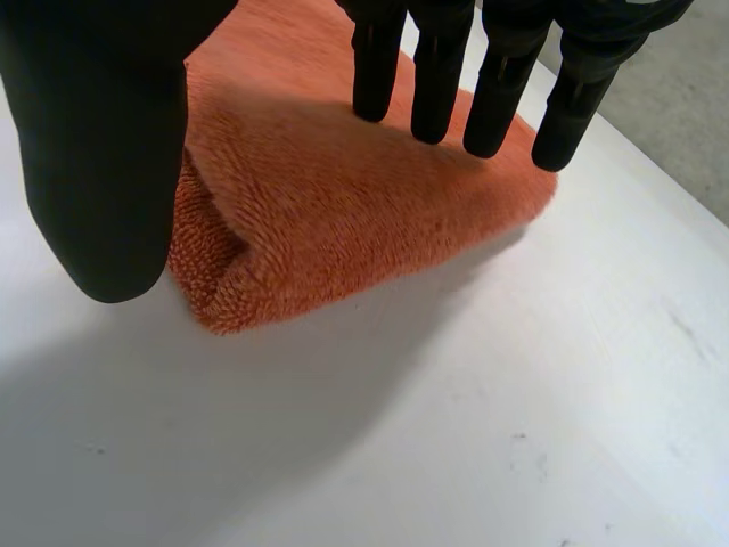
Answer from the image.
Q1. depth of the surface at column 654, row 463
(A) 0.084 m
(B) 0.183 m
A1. (B)

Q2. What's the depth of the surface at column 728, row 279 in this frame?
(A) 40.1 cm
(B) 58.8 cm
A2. (A)

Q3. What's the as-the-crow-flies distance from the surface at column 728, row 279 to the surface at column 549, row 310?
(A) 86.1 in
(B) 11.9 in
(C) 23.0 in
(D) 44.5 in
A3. (B)

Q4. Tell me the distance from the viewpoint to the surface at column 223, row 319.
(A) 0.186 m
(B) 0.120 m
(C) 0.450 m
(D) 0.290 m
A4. (B)

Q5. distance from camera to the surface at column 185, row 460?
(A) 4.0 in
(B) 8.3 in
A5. (A)

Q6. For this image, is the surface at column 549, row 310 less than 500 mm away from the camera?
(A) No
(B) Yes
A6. (B)

